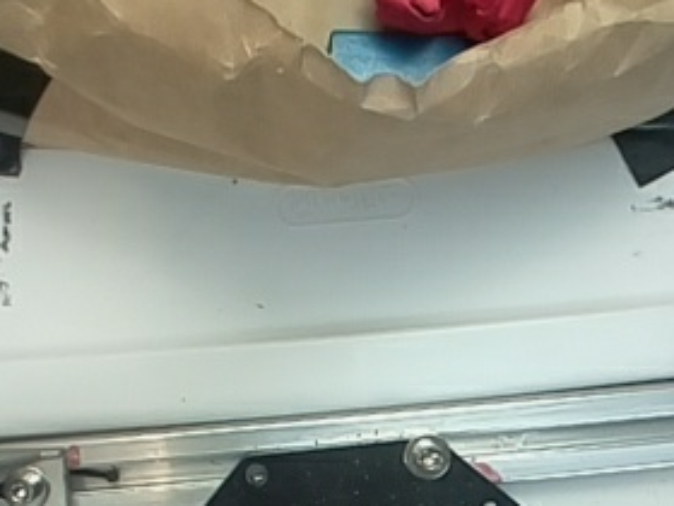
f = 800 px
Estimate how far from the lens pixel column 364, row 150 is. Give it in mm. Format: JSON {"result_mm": 192}
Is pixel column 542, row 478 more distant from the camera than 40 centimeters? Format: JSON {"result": false}
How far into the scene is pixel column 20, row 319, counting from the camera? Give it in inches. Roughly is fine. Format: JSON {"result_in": 12}
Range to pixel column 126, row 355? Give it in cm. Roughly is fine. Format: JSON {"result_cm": 30}
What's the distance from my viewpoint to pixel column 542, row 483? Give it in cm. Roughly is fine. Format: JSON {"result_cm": 30}
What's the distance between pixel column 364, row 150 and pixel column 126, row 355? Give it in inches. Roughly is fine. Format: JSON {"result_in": 6}
